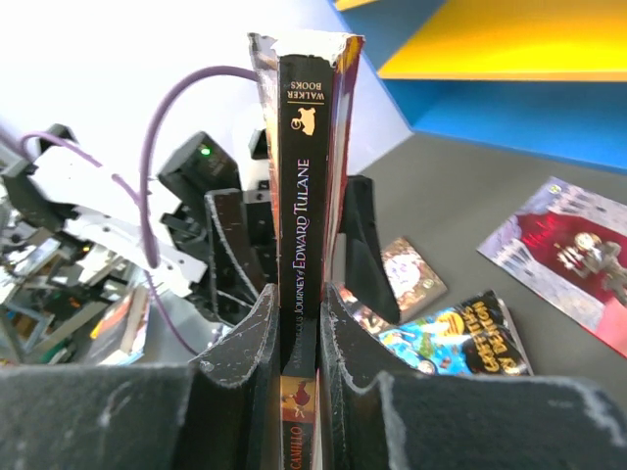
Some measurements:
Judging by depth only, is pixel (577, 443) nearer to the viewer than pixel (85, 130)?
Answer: Yep
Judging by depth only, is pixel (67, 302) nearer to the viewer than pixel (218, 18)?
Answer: Nope
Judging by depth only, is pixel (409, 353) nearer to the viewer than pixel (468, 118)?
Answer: Yep
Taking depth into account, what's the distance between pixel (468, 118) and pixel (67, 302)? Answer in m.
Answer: 3.187 m
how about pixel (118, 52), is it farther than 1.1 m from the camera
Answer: Nope
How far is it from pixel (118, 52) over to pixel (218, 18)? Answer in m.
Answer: 0.185 m
